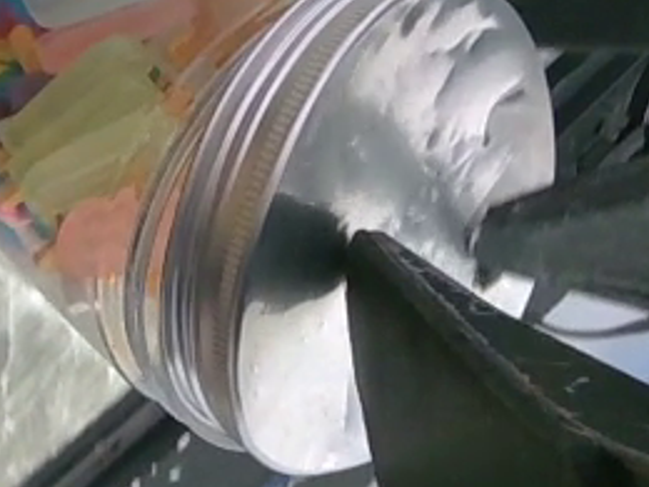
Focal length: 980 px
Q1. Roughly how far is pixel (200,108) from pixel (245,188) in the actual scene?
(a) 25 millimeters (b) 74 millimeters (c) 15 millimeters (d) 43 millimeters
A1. c

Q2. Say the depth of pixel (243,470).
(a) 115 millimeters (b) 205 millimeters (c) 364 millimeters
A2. c

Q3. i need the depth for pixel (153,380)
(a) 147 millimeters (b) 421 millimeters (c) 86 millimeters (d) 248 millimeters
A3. a

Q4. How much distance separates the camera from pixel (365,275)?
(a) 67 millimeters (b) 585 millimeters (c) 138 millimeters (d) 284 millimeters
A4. c

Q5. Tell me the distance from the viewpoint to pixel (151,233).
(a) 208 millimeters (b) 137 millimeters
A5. b

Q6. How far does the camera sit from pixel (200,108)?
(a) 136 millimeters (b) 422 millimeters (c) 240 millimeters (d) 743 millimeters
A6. a

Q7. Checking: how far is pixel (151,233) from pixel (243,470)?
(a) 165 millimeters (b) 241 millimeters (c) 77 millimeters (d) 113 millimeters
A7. b

